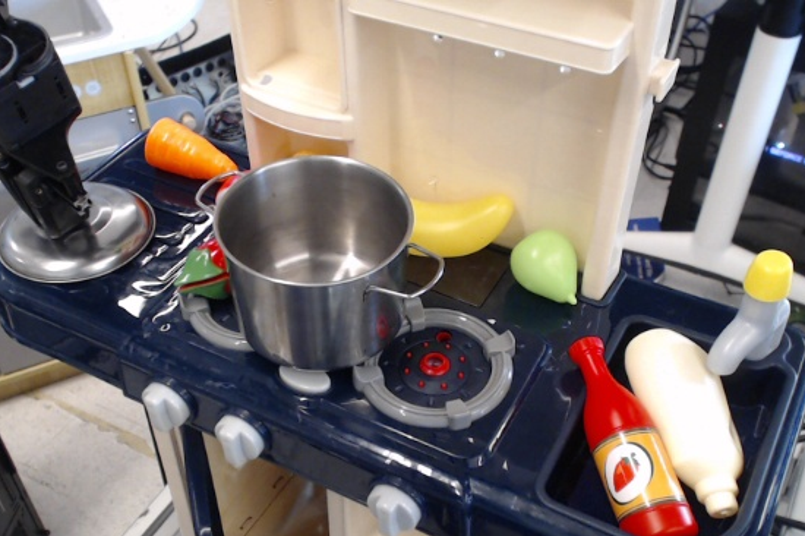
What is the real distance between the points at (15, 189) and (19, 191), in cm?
0.3
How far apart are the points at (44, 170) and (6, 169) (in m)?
0.061
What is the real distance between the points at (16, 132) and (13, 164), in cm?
4.6
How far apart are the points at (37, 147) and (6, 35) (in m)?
0.056
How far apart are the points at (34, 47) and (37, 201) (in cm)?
8.0
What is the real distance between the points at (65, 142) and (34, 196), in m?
0.035
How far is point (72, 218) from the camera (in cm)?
51.3
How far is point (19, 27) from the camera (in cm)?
45.4
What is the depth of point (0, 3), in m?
0.428
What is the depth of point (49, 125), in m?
0.473
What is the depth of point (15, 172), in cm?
50.5
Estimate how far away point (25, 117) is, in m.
0.460
